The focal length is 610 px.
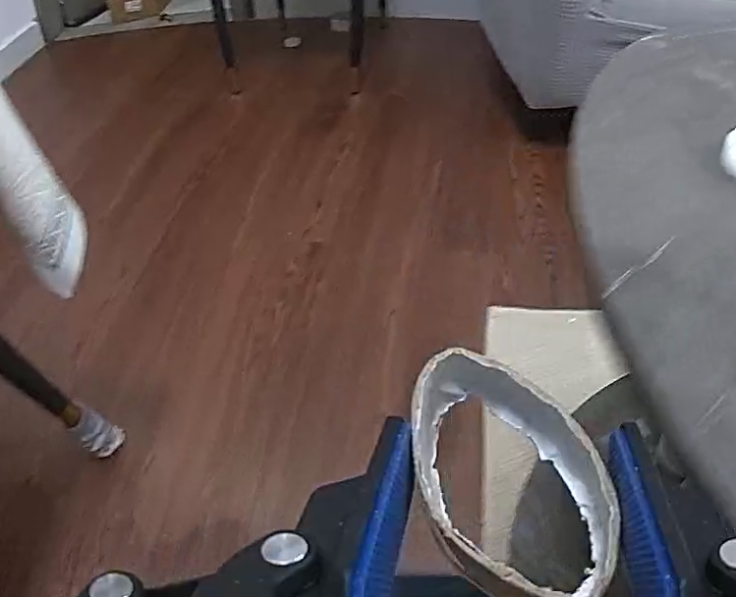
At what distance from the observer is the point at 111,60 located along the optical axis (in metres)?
1.652

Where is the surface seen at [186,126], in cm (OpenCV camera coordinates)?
(-42.6, -37.8, 129.2)

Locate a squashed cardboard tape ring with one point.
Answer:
[516, 488]

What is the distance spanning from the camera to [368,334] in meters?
0.841

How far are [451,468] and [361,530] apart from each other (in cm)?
62.9

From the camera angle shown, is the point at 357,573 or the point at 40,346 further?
the point at 40,346

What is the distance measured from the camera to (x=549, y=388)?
0.744 metres

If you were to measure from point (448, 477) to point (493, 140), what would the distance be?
712 millimetres

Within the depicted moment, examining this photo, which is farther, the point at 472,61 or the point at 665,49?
the point at 472,61

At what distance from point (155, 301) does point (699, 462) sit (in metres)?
0.905

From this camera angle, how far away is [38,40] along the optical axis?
1857 mm

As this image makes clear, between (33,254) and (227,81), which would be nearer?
(33,254)

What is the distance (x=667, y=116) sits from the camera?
0.754 feet

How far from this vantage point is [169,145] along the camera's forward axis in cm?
124.5

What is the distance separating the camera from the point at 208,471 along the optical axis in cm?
71.9

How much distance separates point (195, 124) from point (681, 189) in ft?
4.154

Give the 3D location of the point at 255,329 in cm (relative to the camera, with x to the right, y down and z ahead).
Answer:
(-16.4, 4.4, 86.7)

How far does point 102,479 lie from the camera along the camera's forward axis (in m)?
0.719
